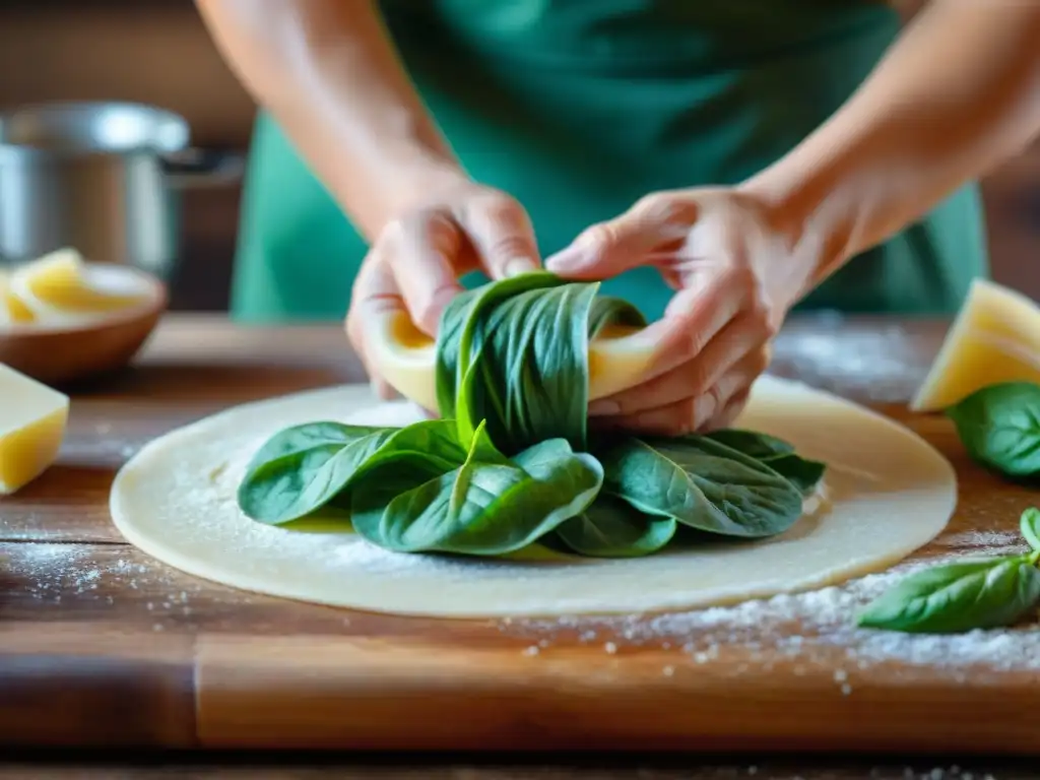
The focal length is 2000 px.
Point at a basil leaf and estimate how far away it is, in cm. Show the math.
Pixel: (475, 501)
Edges: (352, 517), (602, 479)
Size in pixels = √((602 - 352)² + (517 - 479)²) = 253 px
Actual size ≈ 11.0 cm
Depth = focal length × actual size / size in pixels = 2000 × 11.0 / 253 = 87.0 cm
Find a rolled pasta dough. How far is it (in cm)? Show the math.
Pixel: (367, 575)
Edges: (118, 525), (954, 507)
Size in pixels = √((954 - 118)² + (525 - 507)²) = 836 px
Actual size ≈ 37.6 cm
Depth = focal length × actual size / size in pixels = 2000 × 37.6 / 836 = 90.0 cm
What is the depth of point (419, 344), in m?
0.97
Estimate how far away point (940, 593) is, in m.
0.81
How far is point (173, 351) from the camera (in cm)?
123.7
